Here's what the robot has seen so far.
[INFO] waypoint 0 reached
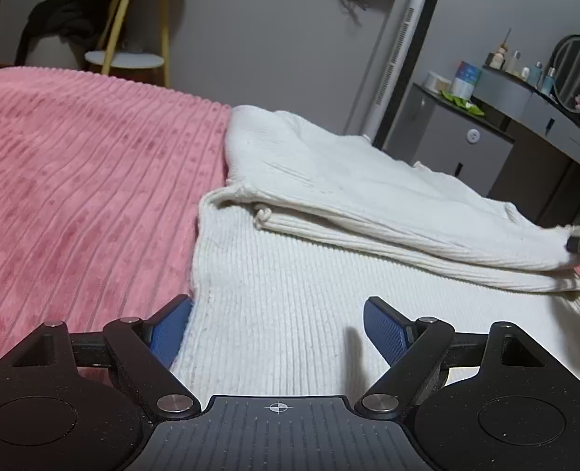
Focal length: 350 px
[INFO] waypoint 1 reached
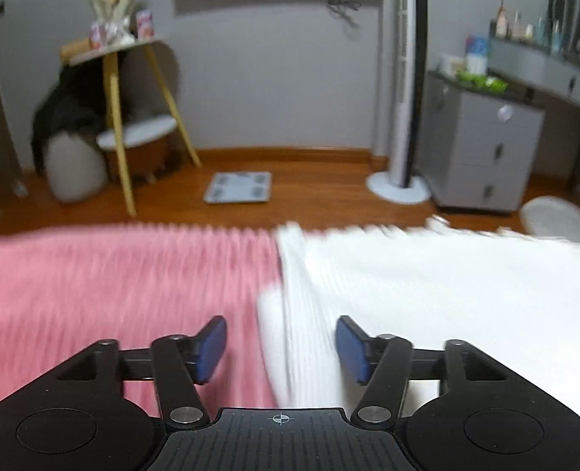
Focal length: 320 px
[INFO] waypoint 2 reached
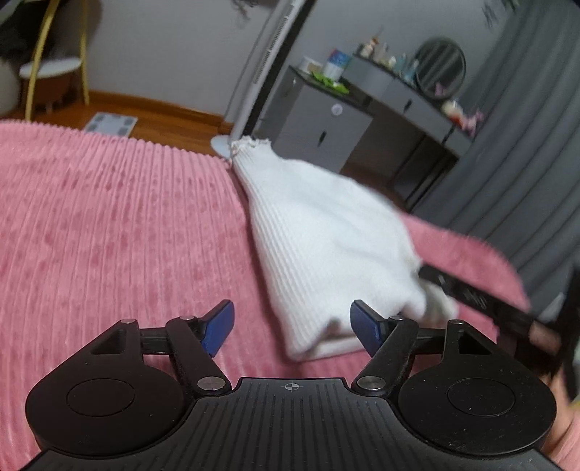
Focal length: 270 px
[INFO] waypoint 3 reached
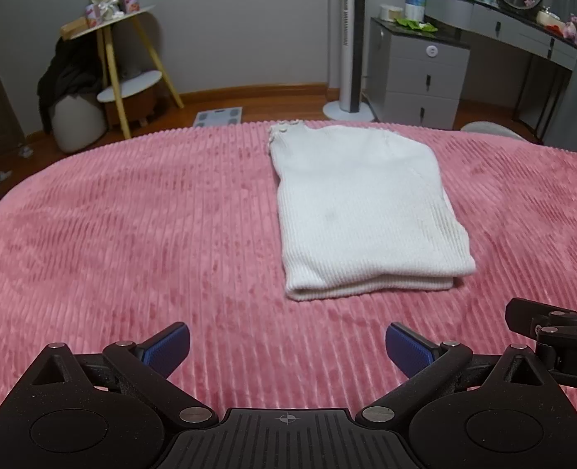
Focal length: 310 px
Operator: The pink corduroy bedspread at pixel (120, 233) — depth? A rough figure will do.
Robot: 39 centimeters
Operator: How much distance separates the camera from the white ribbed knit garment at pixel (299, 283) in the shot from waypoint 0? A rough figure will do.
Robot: 20 centimeters
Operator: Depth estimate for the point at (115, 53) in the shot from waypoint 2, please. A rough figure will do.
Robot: 105 centimeters
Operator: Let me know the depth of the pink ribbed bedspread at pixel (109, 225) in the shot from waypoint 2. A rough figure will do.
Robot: 21 centimeters
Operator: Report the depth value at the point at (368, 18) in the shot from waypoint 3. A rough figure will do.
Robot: 134 centimeters
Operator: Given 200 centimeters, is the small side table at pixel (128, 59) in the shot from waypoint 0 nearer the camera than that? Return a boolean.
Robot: true
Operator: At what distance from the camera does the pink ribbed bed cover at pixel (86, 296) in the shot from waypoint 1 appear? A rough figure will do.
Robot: 23 centimeters
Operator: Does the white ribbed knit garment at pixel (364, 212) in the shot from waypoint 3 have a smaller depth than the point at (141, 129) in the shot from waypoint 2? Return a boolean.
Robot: true
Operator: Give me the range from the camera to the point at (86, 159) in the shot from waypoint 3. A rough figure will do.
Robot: 52 centimeters
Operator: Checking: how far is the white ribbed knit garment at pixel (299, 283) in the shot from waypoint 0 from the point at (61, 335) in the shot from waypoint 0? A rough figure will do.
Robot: 14 centimeters
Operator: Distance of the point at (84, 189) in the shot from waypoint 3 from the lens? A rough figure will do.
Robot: 45 centimeters
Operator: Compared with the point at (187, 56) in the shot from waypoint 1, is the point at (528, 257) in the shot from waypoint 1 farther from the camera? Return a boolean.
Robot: false
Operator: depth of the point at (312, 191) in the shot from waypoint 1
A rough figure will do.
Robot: 139 centimeters
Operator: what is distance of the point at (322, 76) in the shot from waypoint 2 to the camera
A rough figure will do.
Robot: 124 centimeters
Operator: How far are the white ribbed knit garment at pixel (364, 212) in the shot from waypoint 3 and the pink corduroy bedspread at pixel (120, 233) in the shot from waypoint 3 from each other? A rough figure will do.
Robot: 32 centimeters
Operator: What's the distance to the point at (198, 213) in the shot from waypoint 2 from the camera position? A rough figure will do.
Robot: 27 centimeters
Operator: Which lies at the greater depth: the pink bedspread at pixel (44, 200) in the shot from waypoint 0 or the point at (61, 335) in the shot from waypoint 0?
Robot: the pink bedspread at pixel (44, 200) in the shot from waypoint 0
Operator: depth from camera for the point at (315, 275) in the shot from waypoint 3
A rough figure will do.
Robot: 31 centimeters
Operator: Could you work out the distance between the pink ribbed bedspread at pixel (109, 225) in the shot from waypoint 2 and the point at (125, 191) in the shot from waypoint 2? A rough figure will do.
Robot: 5 centimeters
